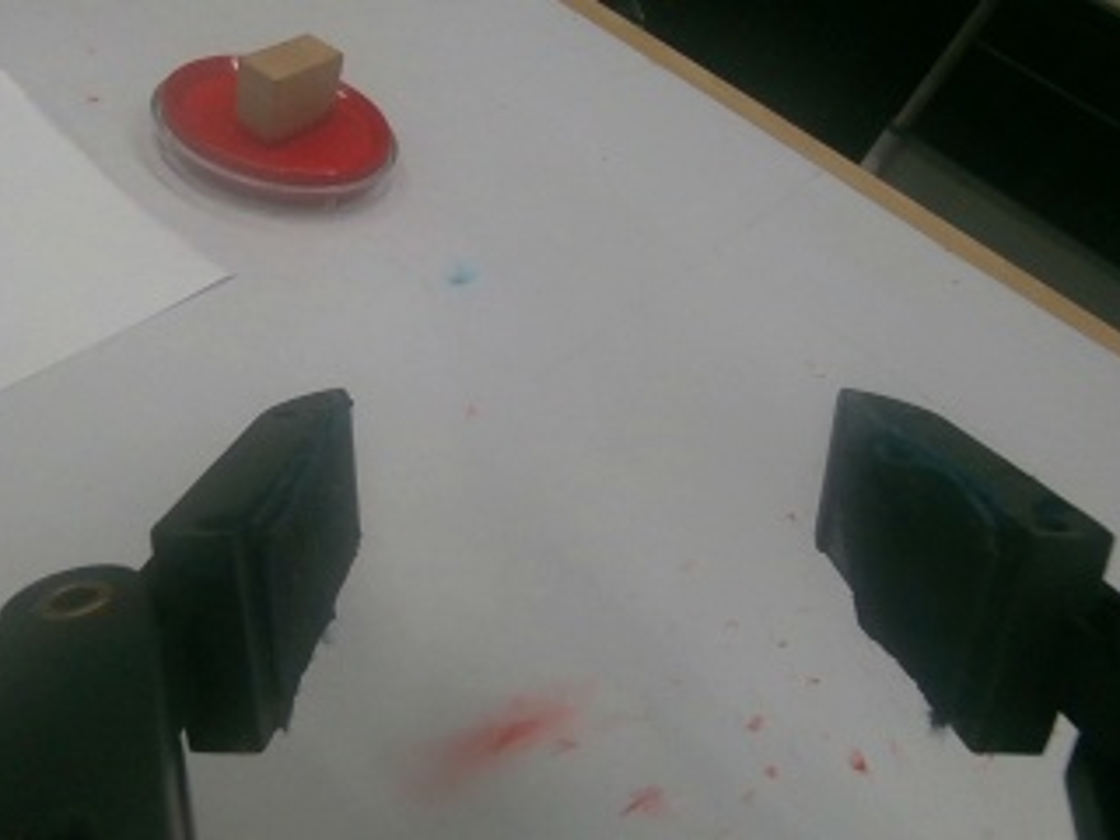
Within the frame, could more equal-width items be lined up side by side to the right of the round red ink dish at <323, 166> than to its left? Yes.
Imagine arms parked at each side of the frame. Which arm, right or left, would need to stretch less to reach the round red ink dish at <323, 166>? Left.
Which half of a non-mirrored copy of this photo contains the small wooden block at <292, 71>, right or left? Left.
